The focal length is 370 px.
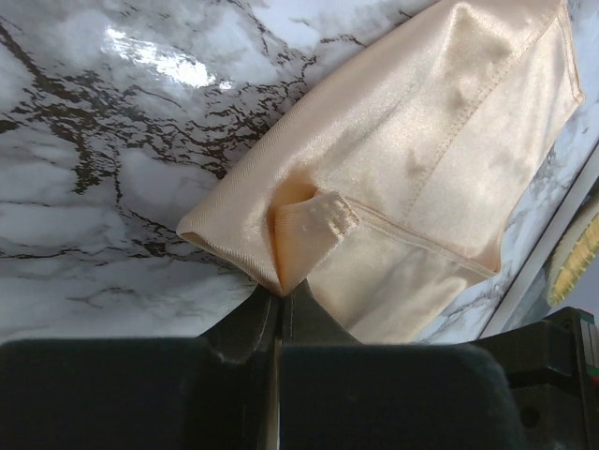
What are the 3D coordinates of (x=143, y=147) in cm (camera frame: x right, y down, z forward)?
(-4.6, -2.4, 10.5)

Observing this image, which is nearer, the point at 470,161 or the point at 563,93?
the point at 470,161

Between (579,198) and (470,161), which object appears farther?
(579,198)

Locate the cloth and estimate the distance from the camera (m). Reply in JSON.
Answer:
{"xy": [299, 234], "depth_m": 0.131}

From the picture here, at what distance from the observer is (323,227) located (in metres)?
0.13

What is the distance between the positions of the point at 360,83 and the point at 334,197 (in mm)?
44

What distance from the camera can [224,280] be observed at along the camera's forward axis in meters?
0.15

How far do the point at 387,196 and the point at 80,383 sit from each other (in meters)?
0.18

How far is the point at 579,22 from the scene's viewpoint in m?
0.25

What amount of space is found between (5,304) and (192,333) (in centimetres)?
6.6

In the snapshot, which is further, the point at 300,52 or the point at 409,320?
the point at 409,320

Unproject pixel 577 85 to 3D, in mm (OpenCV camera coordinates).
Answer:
(223, -116, 292)

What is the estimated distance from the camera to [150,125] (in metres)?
0.10

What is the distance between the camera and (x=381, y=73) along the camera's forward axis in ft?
0.46

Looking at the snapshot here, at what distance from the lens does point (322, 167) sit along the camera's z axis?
14.7cm

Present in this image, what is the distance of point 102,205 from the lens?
0.345 feet

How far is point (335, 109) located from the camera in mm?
134
